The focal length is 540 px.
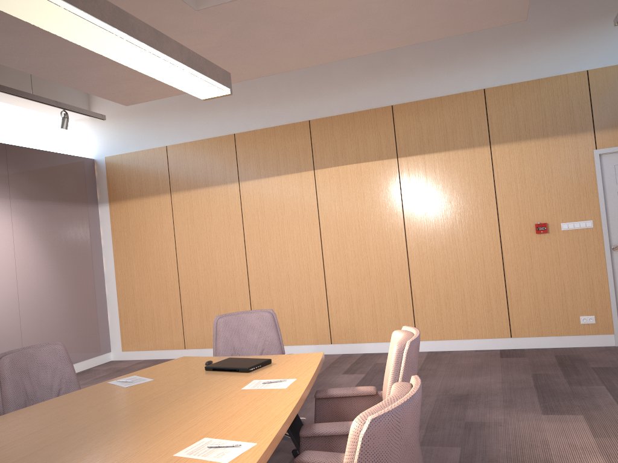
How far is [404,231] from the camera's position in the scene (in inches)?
258

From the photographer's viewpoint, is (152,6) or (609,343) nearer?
(152,6)

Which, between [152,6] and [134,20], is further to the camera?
[152,6]

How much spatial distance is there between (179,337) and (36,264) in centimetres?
211

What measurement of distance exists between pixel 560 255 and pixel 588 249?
286 mm

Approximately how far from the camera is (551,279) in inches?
237

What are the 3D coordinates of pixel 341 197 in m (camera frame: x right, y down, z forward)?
(0.42, -0.43, 6.81)

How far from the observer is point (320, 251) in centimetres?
691

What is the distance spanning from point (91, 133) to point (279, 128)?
306 cm

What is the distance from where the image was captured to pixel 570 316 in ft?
19.6

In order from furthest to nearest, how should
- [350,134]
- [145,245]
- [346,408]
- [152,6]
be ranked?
[145,245] > [350,134] > [152,6] > [346,408]

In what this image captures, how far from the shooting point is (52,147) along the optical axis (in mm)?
7759

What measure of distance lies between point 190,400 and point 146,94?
12.4 ft

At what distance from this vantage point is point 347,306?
6795 mm

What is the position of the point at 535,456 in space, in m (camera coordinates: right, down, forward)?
(1.38, 1.37, 3.25)

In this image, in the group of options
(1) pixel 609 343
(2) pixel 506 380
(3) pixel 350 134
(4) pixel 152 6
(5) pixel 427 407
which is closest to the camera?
(4) pixel 152 6

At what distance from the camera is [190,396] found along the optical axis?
2.54 metres

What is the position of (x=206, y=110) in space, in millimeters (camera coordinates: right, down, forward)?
(-1432, -1693, 7450)

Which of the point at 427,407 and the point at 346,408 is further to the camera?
the point at 427,407

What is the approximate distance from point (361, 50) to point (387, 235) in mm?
2541

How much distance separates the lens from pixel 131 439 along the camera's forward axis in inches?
79.4

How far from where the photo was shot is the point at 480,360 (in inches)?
228

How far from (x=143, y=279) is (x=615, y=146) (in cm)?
628
